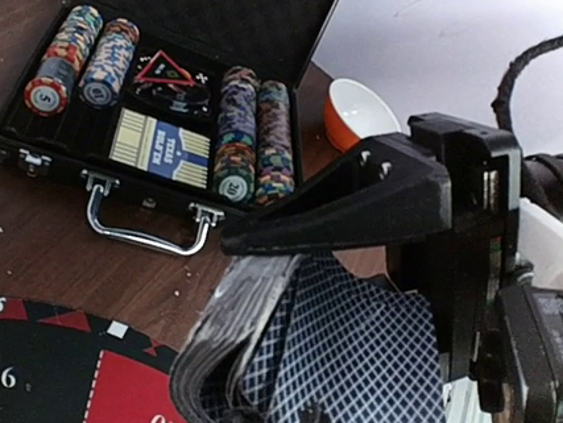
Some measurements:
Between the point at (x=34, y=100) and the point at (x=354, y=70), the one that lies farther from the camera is the point at (x=354, y=70).
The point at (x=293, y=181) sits 17in from the camera.
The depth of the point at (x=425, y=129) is 6in.
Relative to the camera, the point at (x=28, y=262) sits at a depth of 12in.
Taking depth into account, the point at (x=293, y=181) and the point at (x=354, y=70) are 14in apart.
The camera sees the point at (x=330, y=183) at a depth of 7in.
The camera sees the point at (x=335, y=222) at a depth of 6in.
